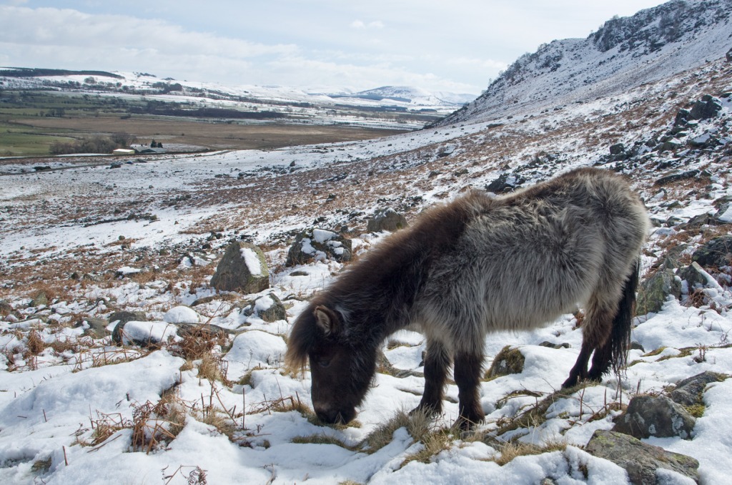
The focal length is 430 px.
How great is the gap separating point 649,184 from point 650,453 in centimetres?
1357

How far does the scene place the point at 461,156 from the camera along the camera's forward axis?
31.0 m

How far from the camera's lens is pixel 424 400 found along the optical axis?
438 cm

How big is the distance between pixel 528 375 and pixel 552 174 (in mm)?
15235

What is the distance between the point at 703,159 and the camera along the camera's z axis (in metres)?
13.9

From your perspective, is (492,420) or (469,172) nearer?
(492,420)

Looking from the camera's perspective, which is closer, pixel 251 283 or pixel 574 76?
pixel 251 283

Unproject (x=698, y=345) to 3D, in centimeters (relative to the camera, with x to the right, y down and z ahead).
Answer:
(352, 108, 459)

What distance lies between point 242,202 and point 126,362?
2713 cm

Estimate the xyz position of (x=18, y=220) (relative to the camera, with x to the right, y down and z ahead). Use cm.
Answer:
(-2558, -161, 3203)

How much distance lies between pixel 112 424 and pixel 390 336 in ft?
8.42

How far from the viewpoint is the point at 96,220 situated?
96.9 feet

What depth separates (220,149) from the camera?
68.1 metres

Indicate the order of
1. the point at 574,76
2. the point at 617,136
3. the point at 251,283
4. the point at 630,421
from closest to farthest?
the point at 630,421, the point at 251,283, the point at 617,136, the point at 574,76

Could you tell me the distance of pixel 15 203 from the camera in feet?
121

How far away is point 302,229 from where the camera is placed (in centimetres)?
1872

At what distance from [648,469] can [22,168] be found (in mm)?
66642

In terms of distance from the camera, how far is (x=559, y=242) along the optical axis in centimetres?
426

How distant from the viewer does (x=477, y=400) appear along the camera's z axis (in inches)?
162

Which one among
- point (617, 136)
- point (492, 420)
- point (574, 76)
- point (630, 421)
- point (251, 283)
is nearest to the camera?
point (630, 421)

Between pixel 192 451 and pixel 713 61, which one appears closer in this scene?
pixel 192 451

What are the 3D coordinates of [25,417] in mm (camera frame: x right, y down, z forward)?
(-2905, 1490, 3705)

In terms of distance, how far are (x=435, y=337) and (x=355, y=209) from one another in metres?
17.1
